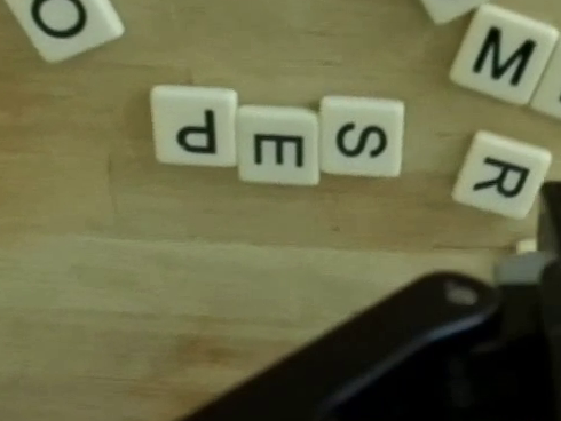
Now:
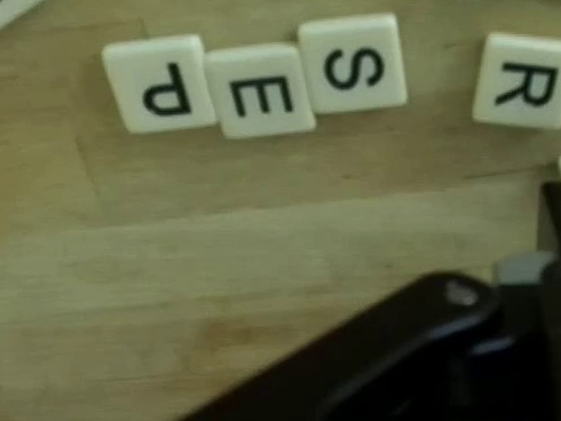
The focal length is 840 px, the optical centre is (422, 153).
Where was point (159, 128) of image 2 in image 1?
[184, 162]
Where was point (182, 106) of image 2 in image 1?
[209, 147]
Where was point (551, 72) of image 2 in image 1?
[523, 171]
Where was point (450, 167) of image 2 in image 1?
[424, 236]
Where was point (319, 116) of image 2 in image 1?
[324, 174]
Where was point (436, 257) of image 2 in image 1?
hidden
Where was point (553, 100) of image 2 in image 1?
[521, 194]
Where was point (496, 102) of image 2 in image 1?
[473, 188]
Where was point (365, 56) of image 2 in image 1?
[373, 132]
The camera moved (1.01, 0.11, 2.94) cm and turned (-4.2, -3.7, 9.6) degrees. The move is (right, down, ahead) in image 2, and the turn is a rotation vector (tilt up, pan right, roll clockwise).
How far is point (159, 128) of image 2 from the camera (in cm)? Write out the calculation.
In image 1: (184, 162)
Lens distortion: small
Corrected for the turn = (184, 162) rotated by (4.2, 3.7, -9.6) degrees = (241, 135)
Disparity in x = 241 - 159 = 82 px
Pixels from centre = 241 - 422 = -181 px
Depth = (focal length * move right - pixels from centre * move ahead) / disparity = (840 * 1.01 - (-181) * 2.94) / 82 = (848.4 - (-532.14)) / 82 = 1380.54 / 82 = 16.8 cm
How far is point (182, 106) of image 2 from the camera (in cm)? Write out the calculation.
In image 1: (209, 147)
Lens distortion: small
Corrected for the turn = (209, 147) rotated by (4.2, 3.7, -9.6) degrees = (262, 117)
Disparity in x = 262 - 182 = 80 px
Pixels from centre = 262 - 422 = -160 px
Depth = (focal length * move right - pixels from centre * move ahead) / disparity = (840 * 1.01 - (-160) * 2.94) / 80 = (848.4 - (-470.4)) / 80 = 1318.8 / 80 = 16.5 cm
